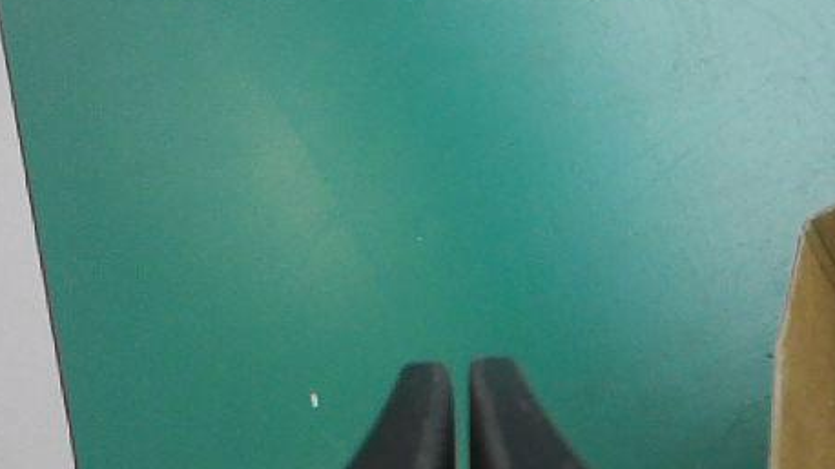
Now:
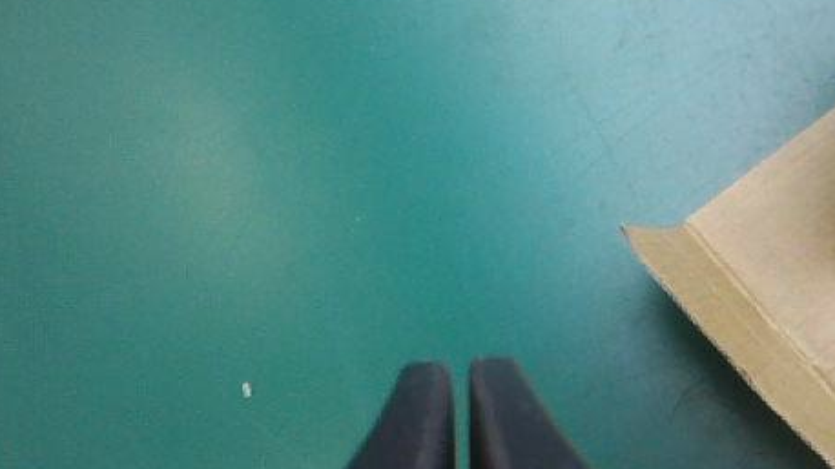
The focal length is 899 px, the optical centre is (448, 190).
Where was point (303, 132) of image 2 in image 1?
[369, 153]
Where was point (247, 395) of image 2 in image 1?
[315, 405]
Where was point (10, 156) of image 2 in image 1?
[100, 176]
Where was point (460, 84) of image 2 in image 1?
[519, 107]
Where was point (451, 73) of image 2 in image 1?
[510, 97]
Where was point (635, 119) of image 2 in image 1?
[690, 141]
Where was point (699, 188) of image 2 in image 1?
[753, 209]
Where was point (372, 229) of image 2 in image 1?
[434, 246]
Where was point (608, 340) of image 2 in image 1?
[661, 357]
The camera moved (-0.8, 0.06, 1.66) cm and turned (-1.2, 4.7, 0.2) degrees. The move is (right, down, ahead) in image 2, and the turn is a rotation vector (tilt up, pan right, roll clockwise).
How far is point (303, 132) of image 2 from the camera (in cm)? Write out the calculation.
Match in image 1: (369, 153)
Lens distortion: small
With the camera's turn undone = (369, 153) rotated by (1.2, -4.7, -0.2) degrees = (294, 134)
Shift in x = 294 - 303 = -9 px, too small to triangulate
Depth by eye ≈ 46.5 cm
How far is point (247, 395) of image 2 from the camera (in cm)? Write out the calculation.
Match in image 1: (315, 405)
Lens distortion: small
With the camera's turn undone = (315, 405) rotated by (1.2, -4.7, -0.2) degrees = (240, 389)
Shift in x = 240 - 247 = -7 px, too small to triangulate
Depth by eye ≈ 43.5 cm
